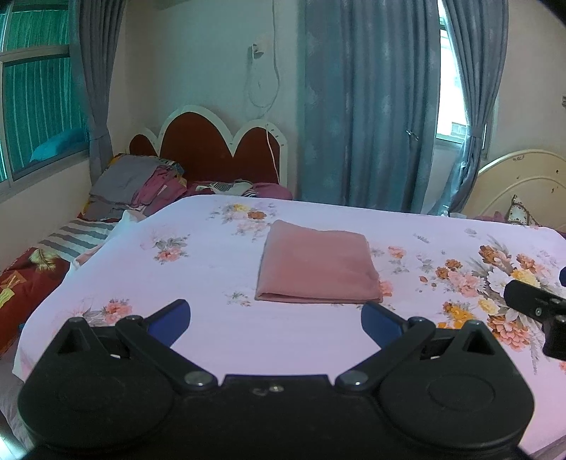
Checking: how far is the red headboard at (x=212, y=149) from my camera right now (centimeters)?

178.7 cm

what is distance of the pink cloth at (x=315, y=264) to the camera
Use centimeters.

55.9 cm

Depth-wise, which is further back, the spot at (x=188, y=45) or the floral bed sheet at (x=212, y=268)?

The spot at (x=188, y=45)

Please report the distance between the lens and the spot at (x=392, y=217). Use centimeters.

84.0 cm

How much farther away does the spot at (x=103, y=182) sit than the spot at (x=483, y=111) (centimeters)?

45.6 cm

For my depth test, please say which of the spot at (x=230, y=342) and the spot at (x=465, y=183) is the farther object.

The spot at (x=465, y=183)

I want to know how far the spot at (x=204, y=303) is from the camera. Use centimeters.

48.4 cm

